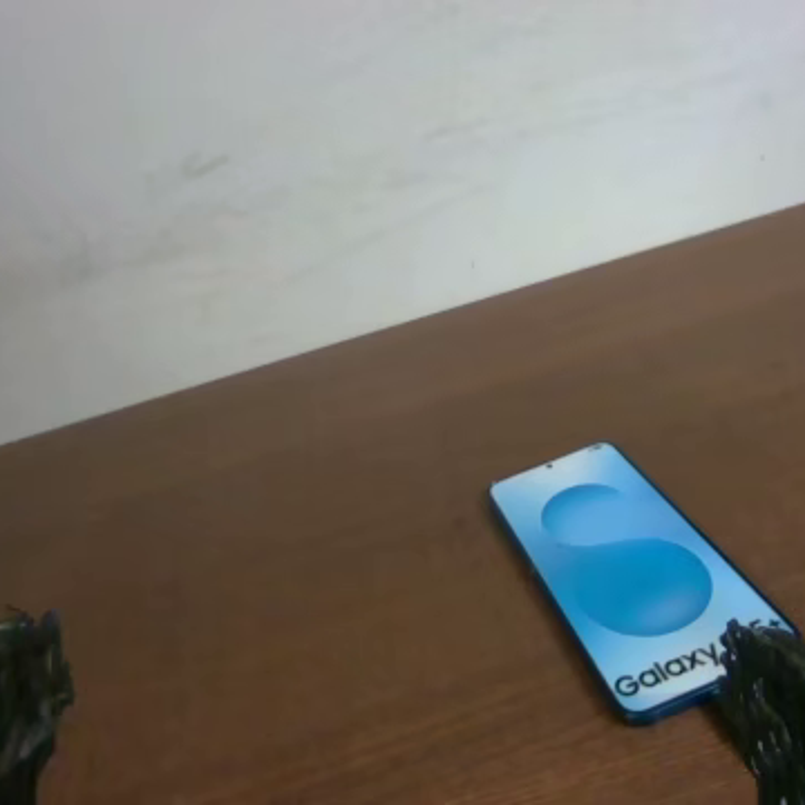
Lateral shift needed to align the end effector with the phone?
=> Right by 10.1 centimeters.
Let me know the depth of the phone.
=> About 30.9 centimeters.
